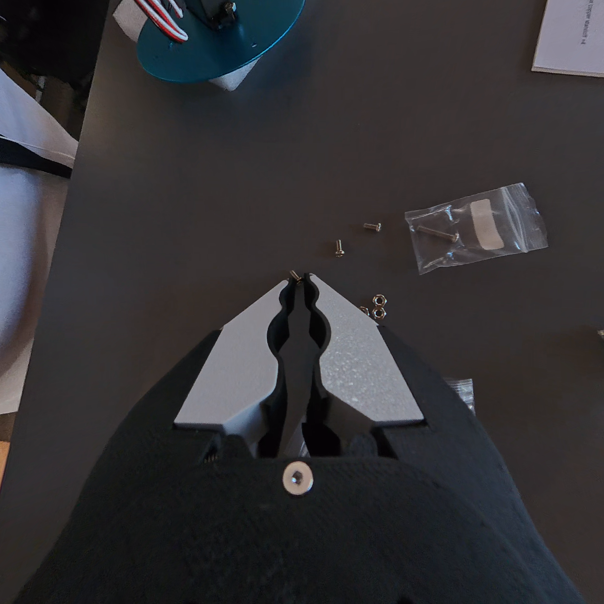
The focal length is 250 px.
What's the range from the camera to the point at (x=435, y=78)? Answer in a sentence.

The camera is 159 millimetres from the point at (x=435, y=78).

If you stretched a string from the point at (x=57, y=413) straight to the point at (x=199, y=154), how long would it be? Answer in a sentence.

It's about 199 millimetres.

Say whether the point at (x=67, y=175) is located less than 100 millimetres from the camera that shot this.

No

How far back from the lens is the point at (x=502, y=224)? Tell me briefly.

Around 140 millimetres.

